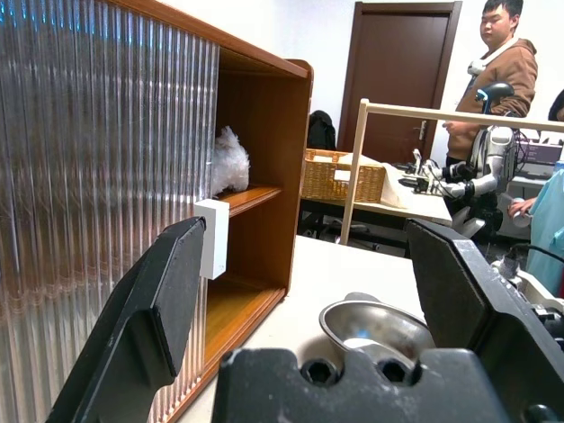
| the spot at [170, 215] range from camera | 0.257 metres |
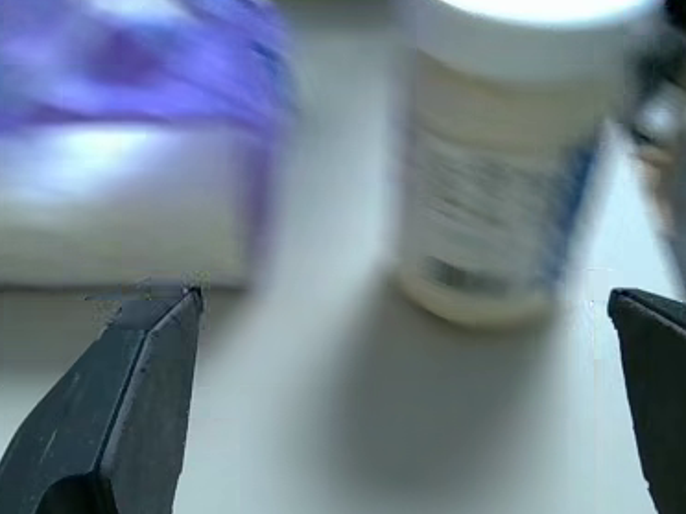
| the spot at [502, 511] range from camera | 0.193 metres |
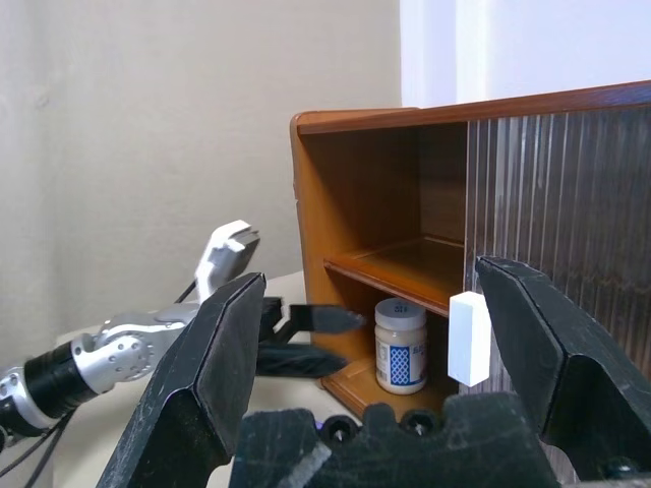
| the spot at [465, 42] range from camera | 0.777 metres |
